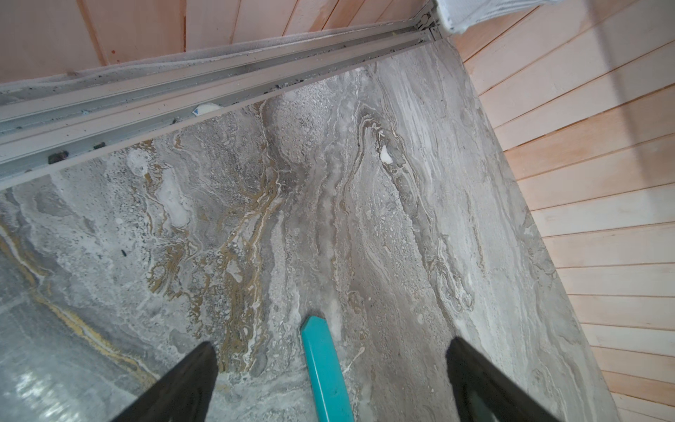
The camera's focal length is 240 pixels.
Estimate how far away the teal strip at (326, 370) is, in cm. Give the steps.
Real span ≈ 2.6 cm
Edge pixels: (309, 374), (340, 367)
Apparent span = √((340 - 309)² + (374 - 367)²) = 32 px
Distance = focal length × real span / apparent span = 240 × 2.6 / 32 = 19.5 cm
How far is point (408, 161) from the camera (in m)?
0.308
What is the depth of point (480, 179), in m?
0.399
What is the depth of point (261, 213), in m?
0.196
